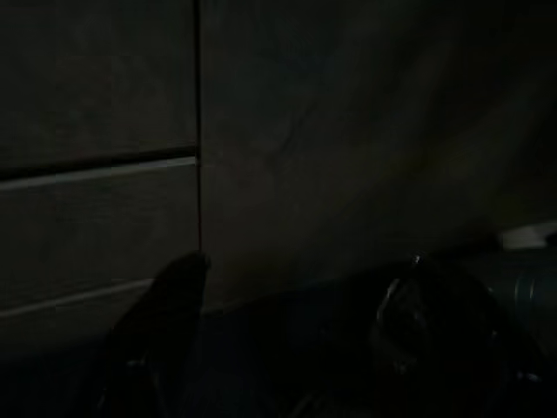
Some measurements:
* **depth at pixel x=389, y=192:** 0.450 m
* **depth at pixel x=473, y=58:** 0.275 m
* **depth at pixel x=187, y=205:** 0.326 m
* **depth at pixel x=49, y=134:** 0.210 m
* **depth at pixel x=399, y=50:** 0.244 m
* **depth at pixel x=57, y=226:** 0.291 m
